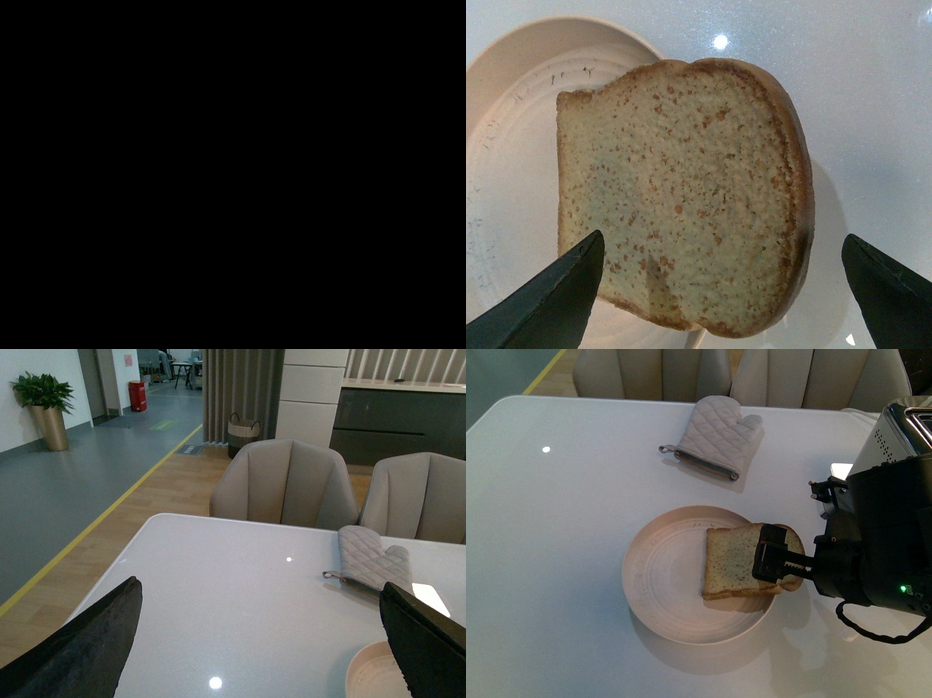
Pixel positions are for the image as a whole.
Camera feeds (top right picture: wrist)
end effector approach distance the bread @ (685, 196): 0.018m
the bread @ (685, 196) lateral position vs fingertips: 0.013m left
